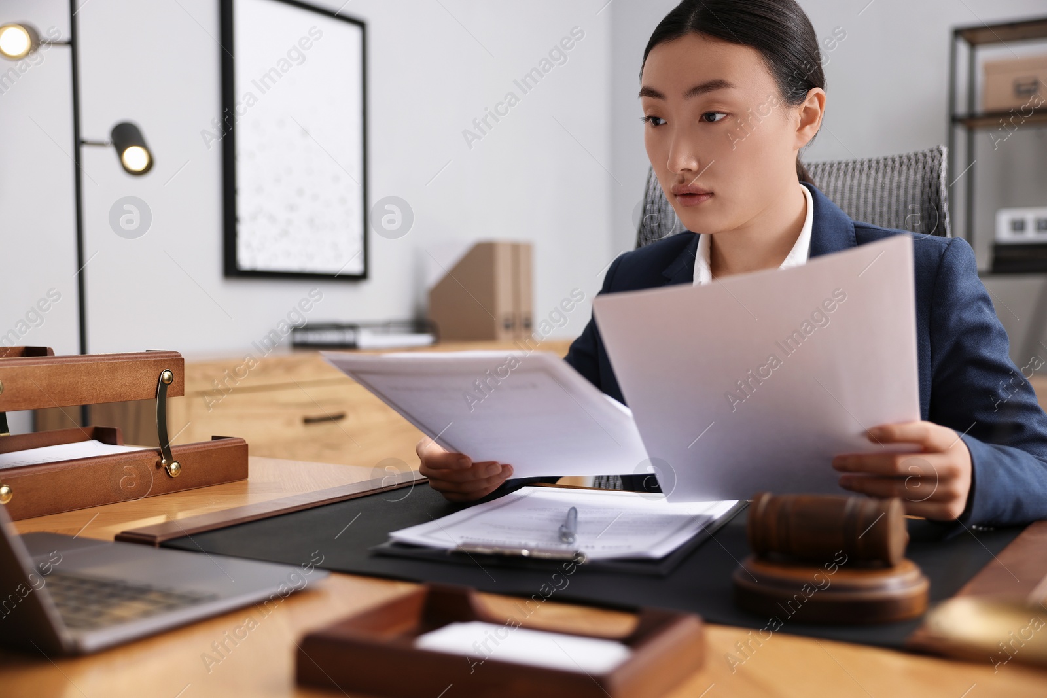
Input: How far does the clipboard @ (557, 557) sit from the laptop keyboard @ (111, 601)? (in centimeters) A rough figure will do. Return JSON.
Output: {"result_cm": 31}
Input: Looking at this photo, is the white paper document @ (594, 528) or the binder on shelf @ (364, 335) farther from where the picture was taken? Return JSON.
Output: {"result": "binder on shelf"}
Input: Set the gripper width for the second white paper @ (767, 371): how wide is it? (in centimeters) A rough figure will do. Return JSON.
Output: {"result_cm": 22}
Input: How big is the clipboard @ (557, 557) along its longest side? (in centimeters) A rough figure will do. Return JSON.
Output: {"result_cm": 27}
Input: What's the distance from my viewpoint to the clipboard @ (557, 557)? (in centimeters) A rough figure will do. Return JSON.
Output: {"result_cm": 96}
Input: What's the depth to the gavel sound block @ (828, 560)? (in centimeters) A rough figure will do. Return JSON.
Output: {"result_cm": 88}
